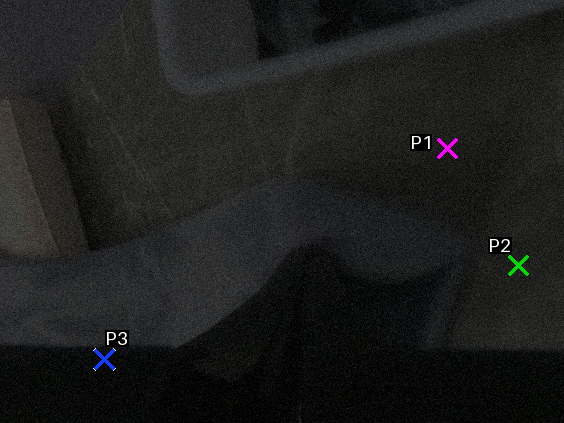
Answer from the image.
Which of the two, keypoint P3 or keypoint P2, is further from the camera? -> Keypoint P2 is deeper.
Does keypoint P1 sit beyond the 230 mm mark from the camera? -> yes
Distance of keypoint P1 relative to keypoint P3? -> I'd say 352 mm.
